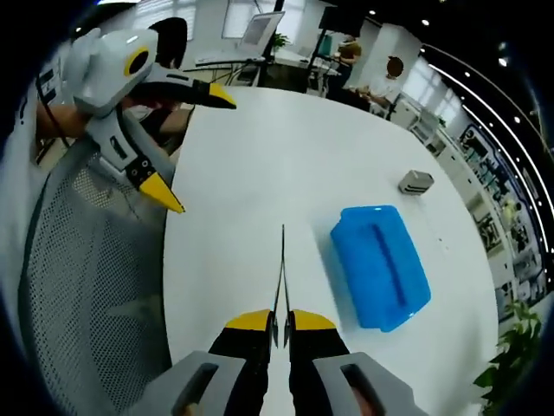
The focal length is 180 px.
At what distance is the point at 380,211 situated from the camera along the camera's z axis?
0.256 metres

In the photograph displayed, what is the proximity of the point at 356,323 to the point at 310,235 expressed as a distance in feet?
0.470

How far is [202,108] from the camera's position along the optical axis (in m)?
0.396

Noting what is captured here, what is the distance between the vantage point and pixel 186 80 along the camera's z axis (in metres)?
0.133

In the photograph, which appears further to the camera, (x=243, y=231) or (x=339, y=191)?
(x=339, y=191)

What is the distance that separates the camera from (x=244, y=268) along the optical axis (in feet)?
0.705

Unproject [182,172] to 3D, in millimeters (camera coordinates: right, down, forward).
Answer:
(-162, -85, 270)

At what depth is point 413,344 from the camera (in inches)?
7.61

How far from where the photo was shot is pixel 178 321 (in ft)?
0.533

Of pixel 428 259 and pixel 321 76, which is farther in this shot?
pixel 321 76

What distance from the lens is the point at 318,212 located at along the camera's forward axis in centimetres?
28.5

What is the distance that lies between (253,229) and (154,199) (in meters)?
0.139

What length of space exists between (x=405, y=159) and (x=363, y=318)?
588 mm

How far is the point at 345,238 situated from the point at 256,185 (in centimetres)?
15.9

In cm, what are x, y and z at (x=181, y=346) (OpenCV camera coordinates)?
(-10.8, 13.7, 14.8)

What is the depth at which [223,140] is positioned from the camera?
0.332 m

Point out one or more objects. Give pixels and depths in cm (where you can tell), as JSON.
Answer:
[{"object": "mesh chair", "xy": [87, 286]}, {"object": "blue lidded container", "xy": [381, 264], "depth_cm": 25.8}, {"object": "small grey metal block", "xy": [415, 182], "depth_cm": 34.5}]
